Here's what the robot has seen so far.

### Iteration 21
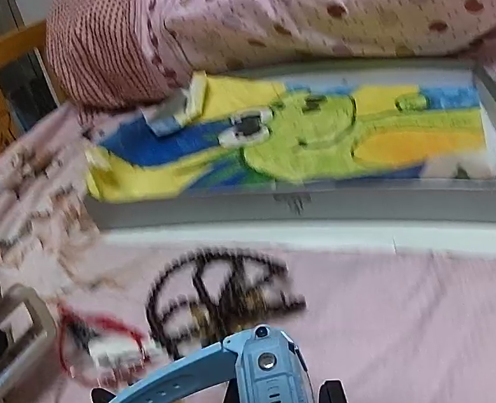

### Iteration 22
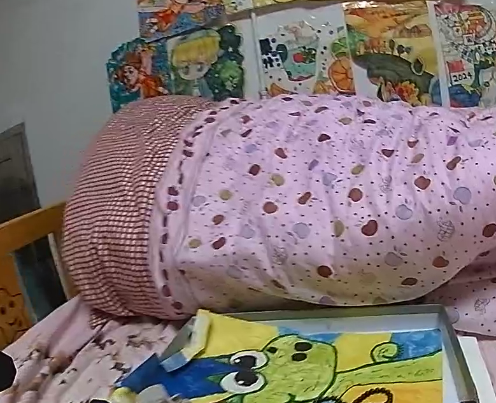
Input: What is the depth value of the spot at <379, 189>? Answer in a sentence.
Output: Looking through the camera, the spot at <379, 189> is about 17.2 inches away.
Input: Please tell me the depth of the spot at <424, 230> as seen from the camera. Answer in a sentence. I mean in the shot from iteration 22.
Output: In camera coordinates, the spot at <424, 230> has a depth of 15.4 inches.
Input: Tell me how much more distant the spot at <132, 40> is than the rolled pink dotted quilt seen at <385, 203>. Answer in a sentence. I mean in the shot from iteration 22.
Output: The extra depth of the spot at <132, 40> over the rolled pink dotted quilt seen at <385, 203> is 33.3 inches.
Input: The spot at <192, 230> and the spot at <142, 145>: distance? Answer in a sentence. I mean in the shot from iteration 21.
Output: Taking depth into account, the spot at <192, 230> and the spot at <142, 145> are 5.9 inches apart.
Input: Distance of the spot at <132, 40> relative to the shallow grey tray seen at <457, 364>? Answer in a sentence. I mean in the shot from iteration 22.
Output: The direct distance between the shallow grey tray seen at <457, 364> and the spot at <132, 40> works out to 52.9 inches.
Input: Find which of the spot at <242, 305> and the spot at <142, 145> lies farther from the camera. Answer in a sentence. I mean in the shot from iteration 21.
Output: Comparing the spot at <142, 145> and the spot at <242, 305>, the more distant object is the spot at <142, 145>.
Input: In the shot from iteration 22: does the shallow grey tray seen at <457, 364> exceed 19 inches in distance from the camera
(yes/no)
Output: no
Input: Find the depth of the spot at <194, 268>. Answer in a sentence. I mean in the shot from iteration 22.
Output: Along the camera's viewing axis, the spot at <194, 268> is 19.7 inches out.
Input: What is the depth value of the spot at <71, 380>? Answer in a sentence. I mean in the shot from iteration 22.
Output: Measured from the camera, the spot at <71, 380> is 18.3 inches away.
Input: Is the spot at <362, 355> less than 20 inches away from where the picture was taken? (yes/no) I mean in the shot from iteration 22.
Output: yes
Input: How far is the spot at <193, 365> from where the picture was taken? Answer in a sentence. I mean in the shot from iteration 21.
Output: The distance between the lens and the spot at <193, 365> is 4.4 inches.
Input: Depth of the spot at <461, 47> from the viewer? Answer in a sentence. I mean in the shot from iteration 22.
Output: The image puts the spot at <461, 47> at a depth of 39.4 inches.
